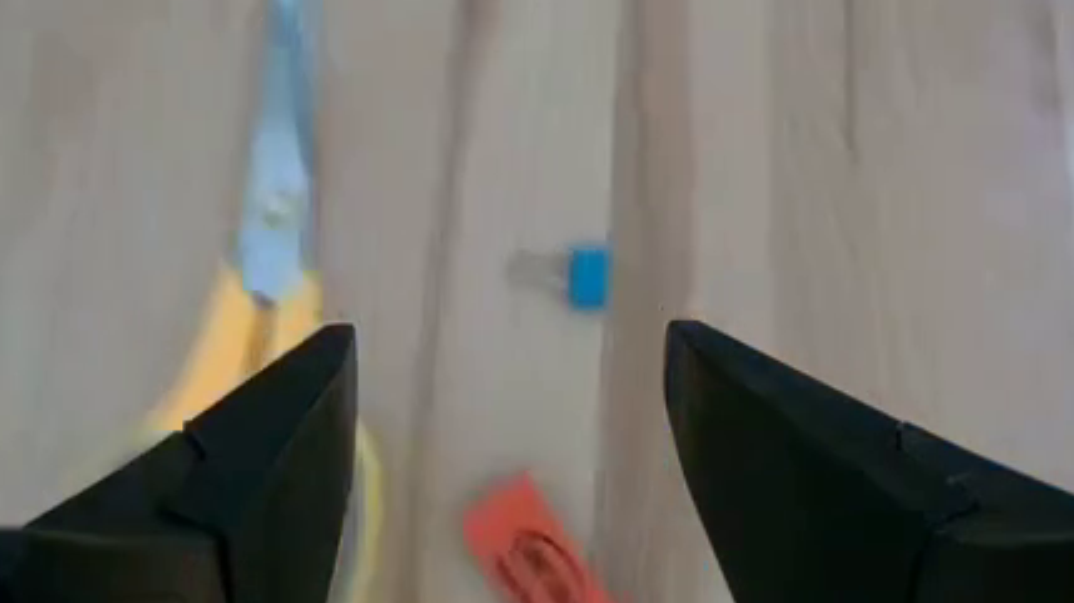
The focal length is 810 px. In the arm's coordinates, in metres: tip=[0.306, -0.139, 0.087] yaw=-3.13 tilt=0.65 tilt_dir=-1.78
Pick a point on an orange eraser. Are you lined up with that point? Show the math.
Orange eraser: at (531, 561)
Going straight down, the gripper lands at: (409, 392)
Error right in the picture ≈ 0.029 m
Error up in the picture ≈ -0.039 m
Picture right, in the arm's axes = (cos(yaw), sin(yaw)) = (cos(-3.13), sin(-3.13)) = (-1.000, -0.012)
Picture up, in the arm's axes = (-sin(yaw), cos(yaw)) = (0.012, -1.000)
Move = error right × picture right + error up × picture up = 0.029 × (-1.000, -0.012) + (-0.039) × (0.012, -1.000) = (-0.029, 0.039) m
New position = tip + move = (0.306, -0.139) + (-0.029, 0.039) = (0.277, -0.100) m
Length of the move = √((-0.029)² + 0.039²) = 0.049 m
Lined up (within 0.02 m)? 0.049 ≥ 0.02, so no
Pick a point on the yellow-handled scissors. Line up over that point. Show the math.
Yellow-handled scissors: at (264, 309)
Going straight down, the gripper lands at: (409, 392)
Error right in the picture ≈ -0.036 m
Error up in the picture ≈ 0.020 m
Picture right, in the arm's axes = (cos(yaw), sin(yaw)) = (cos(-3.13), sin(-3.13)) = (-1.000, -0.012)
Picture up, in the arm's axes = (-sin(yaw), cos(yaw)) = (0.012, -1.000)
Move = error right × picture right + error up × picture up = -0.036 × (-1.000, -0.012) + 0.020 × (0.012, -1.000) = (0.036, -0.020) m
New position = tip + move = (0.306, -0.139) + (0.036, -0.020) = (0.342, -0.159) m
Length of the move = √(0.036² + (-0.020)²) = 0.041 m
Lined up already (within 0.02 m)? 0.041 ≥ 0.02, so no
